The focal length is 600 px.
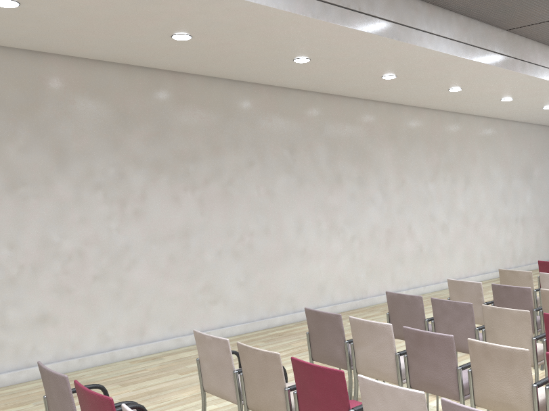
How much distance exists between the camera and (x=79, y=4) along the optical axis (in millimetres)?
4819

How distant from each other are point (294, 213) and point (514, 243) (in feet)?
23.4

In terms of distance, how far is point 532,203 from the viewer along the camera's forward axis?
47.5 ft

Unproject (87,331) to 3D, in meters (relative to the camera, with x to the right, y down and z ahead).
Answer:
(-2.13, 1.44, 6.83)

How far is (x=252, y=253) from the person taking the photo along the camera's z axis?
850cm

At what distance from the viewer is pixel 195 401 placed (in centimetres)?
564

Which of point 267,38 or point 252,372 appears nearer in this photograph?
point 252,372

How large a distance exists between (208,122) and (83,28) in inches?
104

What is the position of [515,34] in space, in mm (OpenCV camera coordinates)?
(3184, -2259, 7936)

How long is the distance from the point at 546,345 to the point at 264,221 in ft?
14.3

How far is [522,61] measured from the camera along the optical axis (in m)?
8.07

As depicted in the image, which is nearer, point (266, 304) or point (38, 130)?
point (38, 130)

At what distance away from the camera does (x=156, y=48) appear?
6327 millimetres

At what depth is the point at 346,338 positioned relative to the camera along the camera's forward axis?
799cm

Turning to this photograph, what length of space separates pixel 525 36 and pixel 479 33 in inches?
47.4

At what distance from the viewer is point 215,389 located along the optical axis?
15.2 feet

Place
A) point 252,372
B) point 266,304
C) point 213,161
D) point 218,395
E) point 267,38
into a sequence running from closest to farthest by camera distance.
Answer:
point 252,372 < point 218,395 < point 267,38 < point 213,161 < point 266,304

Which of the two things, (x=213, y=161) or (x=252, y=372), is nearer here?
(x=252, y=372)

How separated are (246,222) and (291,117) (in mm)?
1772

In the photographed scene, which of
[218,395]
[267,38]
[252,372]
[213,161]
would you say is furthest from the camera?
[213,161]

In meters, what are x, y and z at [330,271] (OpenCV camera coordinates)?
(0.90, 1.05, 9.61)

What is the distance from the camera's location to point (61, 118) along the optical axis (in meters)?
6.60

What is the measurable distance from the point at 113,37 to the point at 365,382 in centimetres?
416
